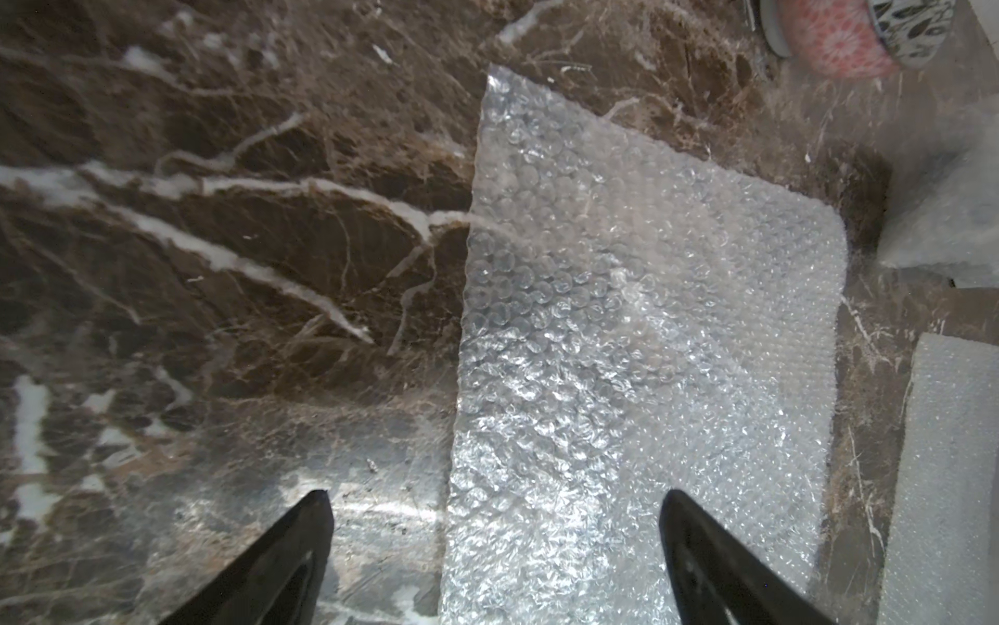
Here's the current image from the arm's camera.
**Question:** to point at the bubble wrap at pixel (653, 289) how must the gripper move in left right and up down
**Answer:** 88 millimeters right, 12 millimeters up

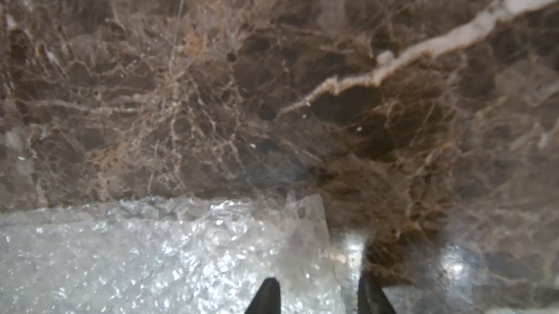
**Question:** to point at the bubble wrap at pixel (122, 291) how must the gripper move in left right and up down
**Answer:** 102 millimeters left, 36 millimeters down

